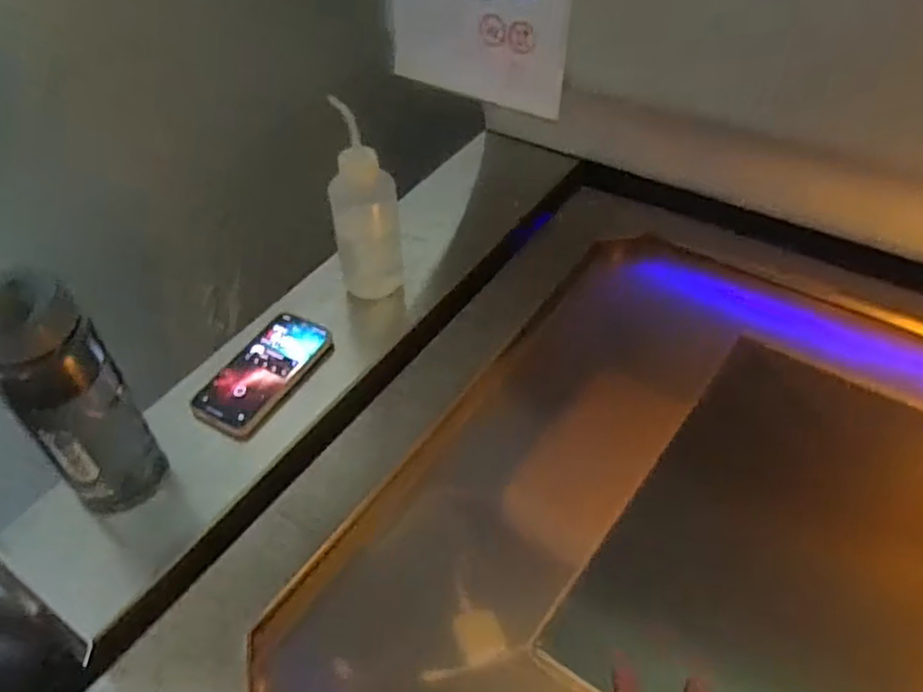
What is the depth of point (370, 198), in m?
0.734
